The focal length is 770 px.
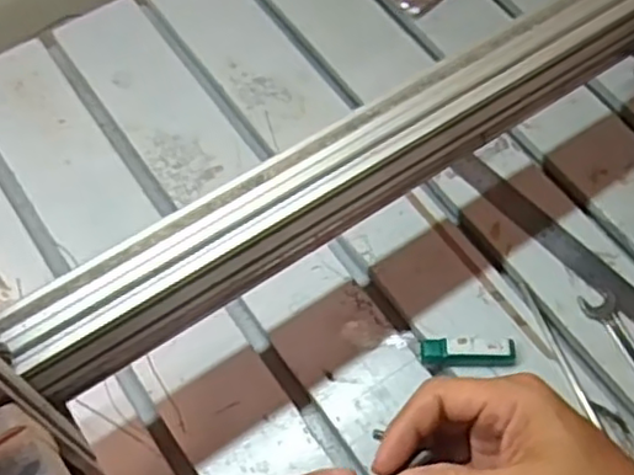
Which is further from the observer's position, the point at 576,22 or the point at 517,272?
the point at 517,272

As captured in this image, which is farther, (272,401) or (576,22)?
(272,401)

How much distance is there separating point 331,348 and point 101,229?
0.766 feet

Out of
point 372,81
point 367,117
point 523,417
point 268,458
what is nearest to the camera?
point 523,417

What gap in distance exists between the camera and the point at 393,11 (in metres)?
0.777

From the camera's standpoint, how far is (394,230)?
673 mm

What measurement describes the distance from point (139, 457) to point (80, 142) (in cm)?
30.2

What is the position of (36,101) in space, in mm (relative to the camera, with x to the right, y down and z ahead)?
(-263, -128, 734)

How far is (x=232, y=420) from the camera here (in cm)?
60.0

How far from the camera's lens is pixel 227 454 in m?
0.585

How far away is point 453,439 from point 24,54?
23.21 inches

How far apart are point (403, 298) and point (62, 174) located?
326mm

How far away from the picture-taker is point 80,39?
77.4cm

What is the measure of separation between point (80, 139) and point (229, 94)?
145 mm

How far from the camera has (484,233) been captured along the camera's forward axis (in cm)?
67.4

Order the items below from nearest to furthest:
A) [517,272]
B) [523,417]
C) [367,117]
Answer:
[523,417]
[367,117]
[517,272]

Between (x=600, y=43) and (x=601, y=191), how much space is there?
0.639 feet

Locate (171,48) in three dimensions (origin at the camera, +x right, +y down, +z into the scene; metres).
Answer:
(-0.142, -0.186, 0.766)

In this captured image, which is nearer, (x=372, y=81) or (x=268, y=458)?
(x=268, y=458)

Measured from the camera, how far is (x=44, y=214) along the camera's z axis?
2.248ft

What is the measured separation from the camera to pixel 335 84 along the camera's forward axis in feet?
2.460

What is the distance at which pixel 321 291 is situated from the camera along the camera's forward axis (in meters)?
0.646

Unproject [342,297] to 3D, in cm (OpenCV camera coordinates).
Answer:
(2.2, 5.0, 64.3)
